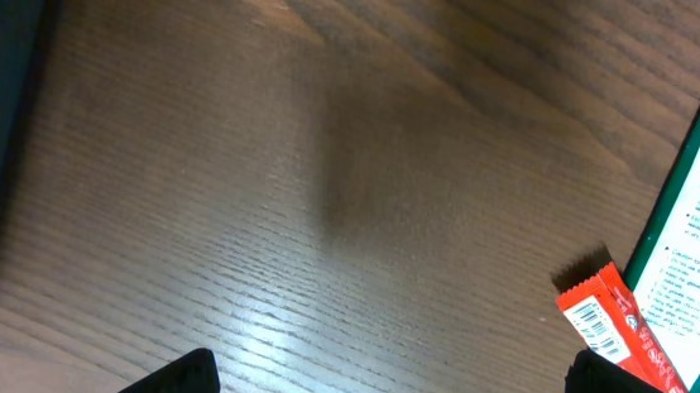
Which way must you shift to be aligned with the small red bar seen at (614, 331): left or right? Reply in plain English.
To line up with the small red bar seen at (614, 331), the gripper must shift right.
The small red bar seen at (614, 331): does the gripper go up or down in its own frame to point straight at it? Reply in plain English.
In the end effector's frame, pointing straight at the small red bar seen at (614, 331) requires the gripper to move down.
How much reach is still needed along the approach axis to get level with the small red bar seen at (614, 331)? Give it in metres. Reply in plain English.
The fingertips would draw level with the small red bar seen at (614, 331) after a forward move of 0.078 m.
